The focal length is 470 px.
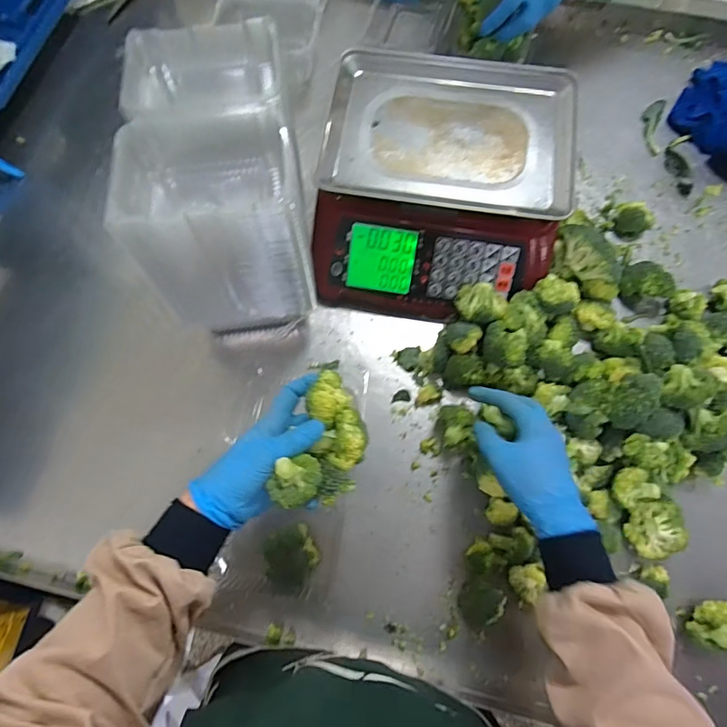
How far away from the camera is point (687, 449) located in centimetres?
56.1

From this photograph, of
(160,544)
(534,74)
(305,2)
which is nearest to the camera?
(160,544)

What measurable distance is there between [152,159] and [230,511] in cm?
38.6

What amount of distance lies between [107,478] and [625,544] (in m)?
0.655

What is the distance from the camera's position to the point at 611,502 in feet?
1.828

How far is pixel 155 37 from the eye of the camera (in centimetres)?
54.4

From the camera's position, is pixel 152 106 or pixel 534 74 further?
pixel 534 74

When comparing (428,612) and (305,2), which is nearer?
(428,612)

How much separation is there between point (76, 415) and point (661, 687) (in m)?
0.712

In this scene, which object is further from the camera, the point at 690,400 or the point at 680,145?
the point at 680,145

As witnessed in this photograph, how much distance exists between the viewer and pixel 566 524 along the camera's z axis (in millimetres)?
408

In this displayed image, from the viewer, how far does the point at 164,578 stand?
36.7 cm

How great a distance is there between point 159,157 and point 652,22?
87.9 cm

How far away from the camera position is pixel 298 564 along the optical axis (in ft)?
1.726

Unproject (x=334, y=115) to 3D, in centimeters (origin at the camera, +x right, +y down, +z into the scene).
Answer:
(-3.9, -33.0, 62.5)

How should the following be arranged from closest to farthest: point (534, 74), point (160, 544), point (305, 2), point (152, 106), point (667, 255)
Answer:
point (160, 544)
point (152, 106)
point (534, 74)
point (667, 255)
point (305, 2)

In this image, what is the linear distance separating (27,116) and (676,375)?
1.054 m

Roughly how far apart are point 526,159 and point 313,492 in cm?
49.4

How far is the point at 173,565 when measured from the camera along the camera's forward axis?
0.376 meters

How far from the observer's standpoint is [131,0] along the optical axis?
0.873m

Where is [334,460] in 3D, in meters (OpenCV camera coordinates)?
(-0.027, 0.087, 0.423)

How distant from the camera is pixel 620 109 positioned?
77.7 centimetres

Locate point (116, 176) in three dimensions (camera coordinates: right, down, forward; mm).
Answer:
(-239, -181, 453)
